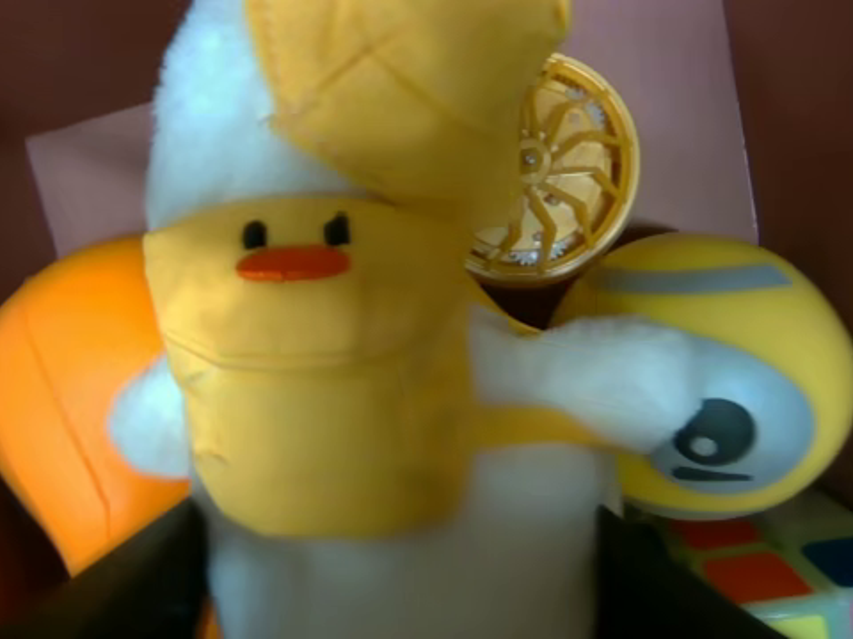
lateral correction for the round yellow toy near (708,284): Right
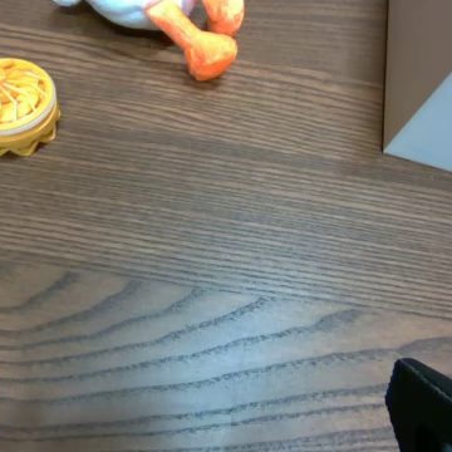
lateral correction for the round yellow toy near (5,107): Left
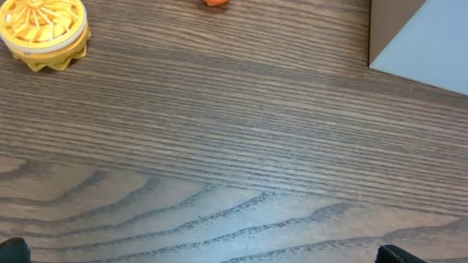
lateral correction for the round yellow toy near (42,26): Left
